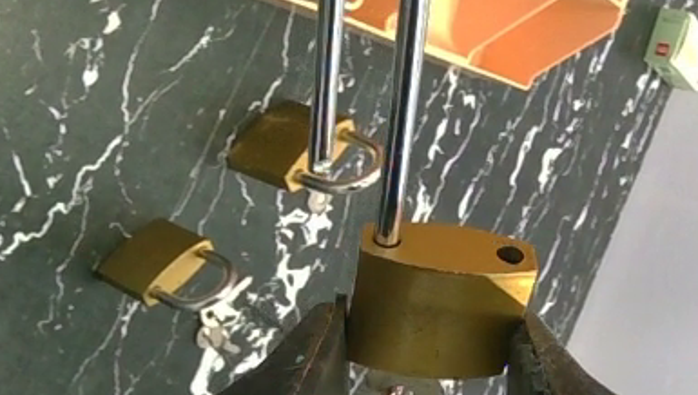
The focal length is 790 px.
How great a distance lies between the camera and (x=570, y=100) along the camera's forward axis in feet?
2.163

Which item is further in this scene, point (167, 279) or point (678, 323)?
point (678, 323)

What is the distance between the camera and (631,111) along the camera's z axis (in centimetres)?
78.9

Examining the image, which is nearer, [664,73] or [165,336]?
[165,336]

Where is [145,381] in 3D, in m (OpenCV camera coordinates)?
(-0.094, 0.087, 0.378)

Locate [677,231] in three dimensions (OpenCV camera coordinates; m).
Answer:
(0.370, 0.037, 0.846)

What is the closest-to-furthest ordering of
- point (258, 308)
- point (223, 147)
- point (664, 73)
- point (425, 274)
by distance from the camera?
1. point (425, 274)
2. point (223, 147)
3. point (258, 308)
4. point (664, 73)

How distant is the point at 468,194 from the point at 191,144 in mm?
262

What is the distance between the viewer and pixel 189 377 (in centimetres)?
39.9

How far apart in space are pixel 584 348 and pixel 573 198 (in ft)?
0.716

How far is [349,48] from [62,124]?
16.3 cm

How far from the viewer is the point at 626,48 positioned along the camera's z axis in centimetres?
72.7

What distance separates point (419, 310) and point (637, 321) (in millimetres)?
781

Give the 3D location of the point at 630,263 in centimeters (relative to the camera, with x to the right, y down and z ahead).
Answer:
(32.1, 7.5, 86.0)

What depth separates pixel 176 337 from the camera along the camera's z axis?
0.385 meters

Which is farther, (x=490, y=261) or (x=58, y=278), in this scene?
(x=58, y=278)

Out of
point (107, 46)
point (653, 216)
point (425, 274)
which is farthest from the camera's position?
point (653, 216)

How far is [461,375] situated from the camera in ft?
0.440

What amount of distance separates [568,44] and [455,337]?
0.390 meters

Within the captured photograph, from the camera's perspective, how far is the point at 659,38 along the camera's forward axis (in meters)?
0.759

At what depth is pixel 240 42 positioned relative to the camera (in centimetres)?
36.3

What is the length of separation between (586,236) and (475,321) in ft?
2.292

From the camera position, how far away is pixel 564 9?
0.482 metres
